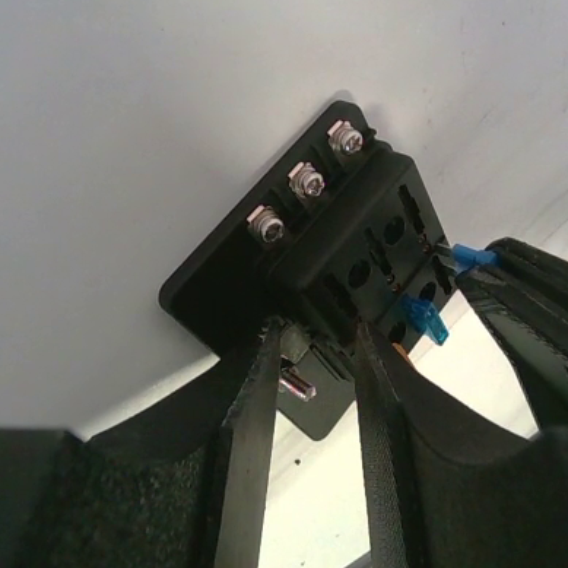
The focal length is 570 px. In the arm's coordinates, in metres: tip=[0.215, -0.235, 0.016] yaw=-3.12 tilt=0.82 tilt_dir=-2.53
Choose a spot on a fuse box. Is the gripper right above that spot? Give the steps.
Fuse box: pixel (352, 244)
Where the gripper would land: (291, 326)
Error right in the picture ≈ 0.011 m
Error up in the picture ≈ 0.024 m
Picture right, in the arm's axes = (cos(yaw), sin(yaw)) = (cos(-3.12), sin(-3.12)) = (-1.000, -0.022)
Picture up, in the arm's axes = (-sin(yaw), cos(yaw)) = (0.022, -1.000)
Move = error right × picture right + error up × picture up = 0.011 × (-1.000, -0.022) + 0.024 × (0.022, -1.000) = (-0.010, -0.024) m
Goal = tip + move = (0.215, -0.235) + (-0.010, -0.024) = (0.205, -0.259) m
Distance to move = √((-0.010)² + (-0.024)²) = 0.026 m
Lined up (within 0.02 m)? 0.026 ≥ 0.02, so no
